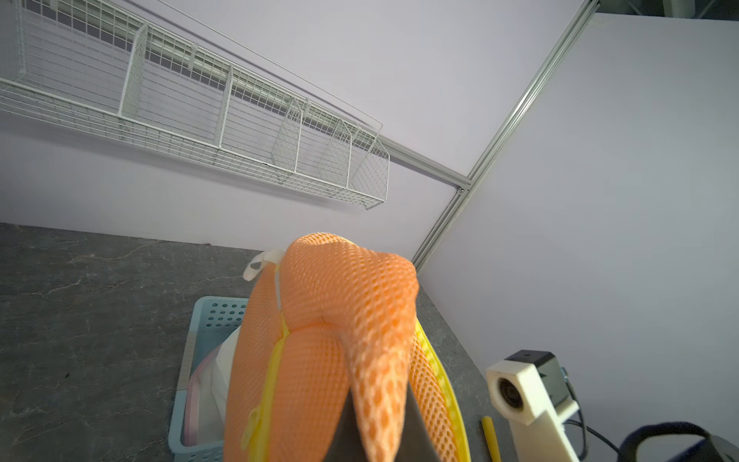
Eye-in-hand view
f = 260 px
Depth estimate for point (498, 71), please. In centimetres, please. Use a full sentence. The z-distance from the camera to point (498, 71) is 70.7 cm.
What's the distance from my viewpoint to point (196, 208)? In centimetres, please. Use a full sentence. Looking through the camera, point (196, 208) is about 58.9 cm away.
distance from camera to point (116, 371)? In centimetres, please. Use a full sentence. Seen from the camera, point (116, 371) lies at a depth of 37.0 cm.
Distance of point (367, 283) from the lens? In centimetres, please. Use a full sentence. From the viewpoint of this photo, point (367, 283) is 8.0 cm away.
